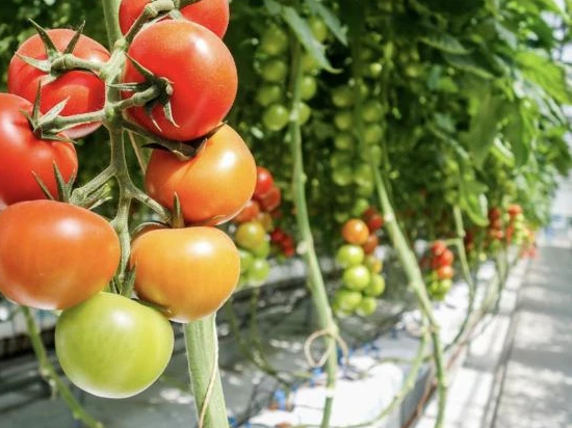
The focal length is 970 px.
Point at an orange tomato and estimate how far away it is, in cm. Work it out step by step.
Pixel: (185, 270)
Endpoints: (129, 265), (239, 274)
Size in the image = √((239 − 129)² + (274 − 265)²) = 110 px
True size ≈ 6.2 cm
Depth = focal length × true size / size in the image = 970 × 6.2 / 110 = 54.7 cm
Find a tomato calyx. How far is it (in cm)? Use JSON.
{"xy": [161, 1], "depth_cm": 53.2}
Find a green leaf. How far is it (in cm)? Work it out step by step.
Pixel: (307, 38)
Endpoints: (284, 6), (332, 72)
Size in the image = √((332 − 284)² + (72 − 6)²) = 82 px
True size ≈ 8.7 cm
Depth = focal length × true size / size in the image = 970 × 8.7 / 82 = 102.9 cm
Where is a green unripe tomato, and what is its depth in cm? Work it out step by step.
Pixel: (110, 342)
Endpoints: (55, 340), (173, 350)
Size in the image = √((173 − 55)² + (350 − 340)²) = 118 px
True size ≈ 6.4 cm
Depth = focal length × true size / size in the image = 970 × 6.4 / 118 = 52.6 cm
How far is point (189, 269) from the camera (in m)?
0.53
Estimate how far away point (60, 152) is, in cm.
54.1
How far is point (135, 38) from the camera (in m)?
0.52
